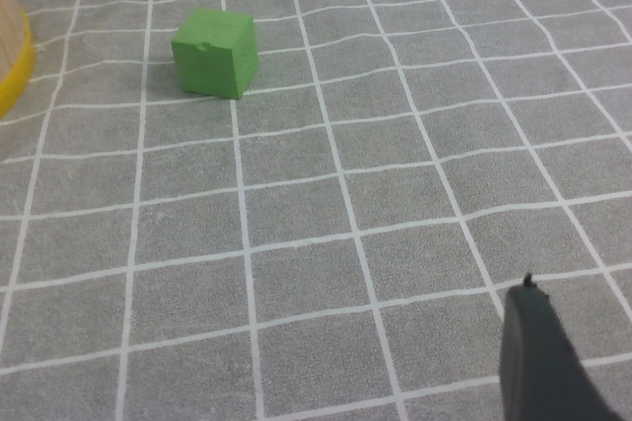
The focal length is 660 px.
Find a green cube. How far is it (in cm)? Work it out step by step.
Location: (216, 37)
Edge pixels: (172, 47), (257, 59)
Size in pixels = sqrt((257 - 172)**2 + (59 - 47)**2) = 86 px
Actual size ~ 4.8 cm
Distance = focal length * actual size / size in pixels = 660 * 4.8 / 86 = 36.8 cm
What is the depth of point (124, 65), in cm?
39.3
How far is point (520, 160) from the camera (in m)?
0.32
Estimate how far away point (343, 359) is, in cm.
24.6
